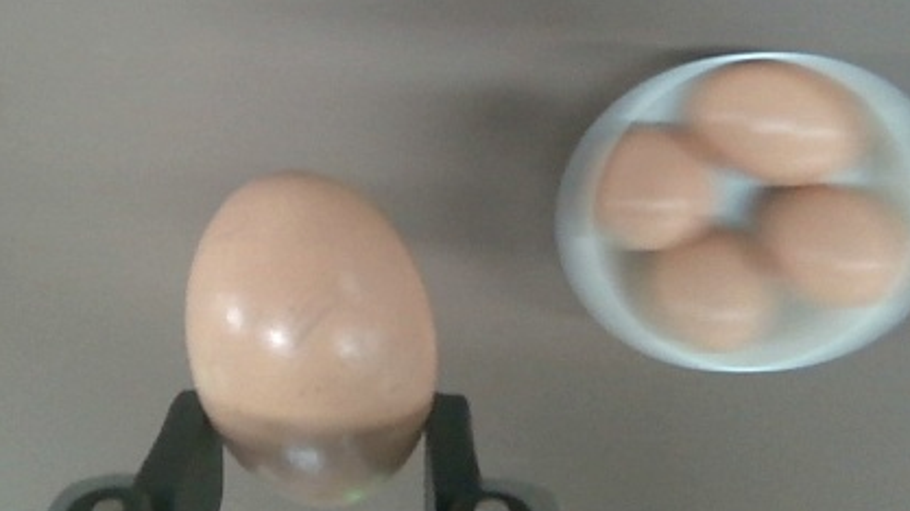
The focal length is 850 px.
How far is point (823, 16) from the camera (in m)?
0.30
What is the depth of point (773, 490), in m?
0.36
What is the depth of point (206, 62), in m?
0.35
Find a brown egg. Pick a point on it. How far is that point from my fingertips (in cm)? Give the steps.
Where the fingertips would meet: pixel (327, 444), depth: about 16.4 cm
Brown egg: pixel (308, 337), depth: about 13.6 cm
Forward = object depth - fingertip depth = 13.6 - 16.4 = -2.8 cm
Right of the fingertips: about -0.1 cm
Down from the fingertips: about -2.7 cm
Straight-line distance = sqrt(forward^2 + right^2 + down^2) = sqrt((-2.8)^2 + (-0.1)^2 + (-2.7)^2) = 3.9 cm
